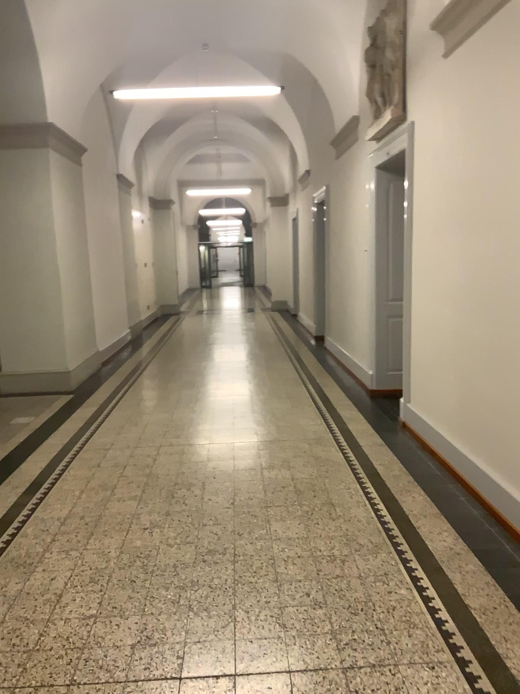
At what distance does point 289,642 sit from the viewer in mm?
2266

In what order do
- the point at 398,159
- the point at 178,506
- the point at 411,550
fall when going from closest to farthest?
the point at 411,550, the point at 178,506, the point at 398,159

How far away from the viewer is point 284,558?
2885 mm

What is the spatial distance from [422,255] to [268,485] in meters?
2.06

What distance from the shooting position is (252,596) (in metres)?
2.57

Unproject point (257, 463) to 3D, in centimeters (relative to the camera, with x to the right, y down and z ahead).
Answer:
(-1, 90, 418)

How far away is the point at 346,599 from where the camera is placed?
2.54 metres

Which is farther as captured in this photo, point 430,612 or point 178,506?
point 178,506

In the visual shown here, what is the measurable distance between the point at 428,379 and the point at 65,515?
2.77 metres

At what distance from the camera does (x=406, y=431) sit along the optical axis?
4.78 m

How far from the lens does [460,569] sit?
2.76 metres

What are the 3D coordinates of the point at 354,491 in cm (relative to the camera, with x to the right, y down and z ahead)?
(61, 96, 368)

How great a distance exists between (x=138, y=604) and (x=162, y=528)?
70 cm

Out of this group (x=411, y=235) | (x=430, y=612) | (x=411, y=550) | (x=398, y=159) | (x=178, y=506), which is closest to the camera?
(x=430, y=612)

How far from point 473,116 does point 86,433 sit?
3761mm

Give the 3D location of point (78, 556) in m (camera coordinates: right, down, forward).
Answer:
(-0.93, 1.11, 2.98)

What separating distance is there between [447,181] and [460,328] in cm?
99

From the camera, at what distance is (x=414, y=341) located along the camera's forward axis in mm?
4613

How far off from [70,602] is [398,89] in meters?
4.33

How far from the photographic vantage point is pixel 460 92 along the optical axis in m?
3.56

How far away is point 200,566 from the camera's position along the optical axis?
9.30ft

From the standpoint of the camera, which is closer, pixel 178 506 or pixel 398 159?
pixel 178 506
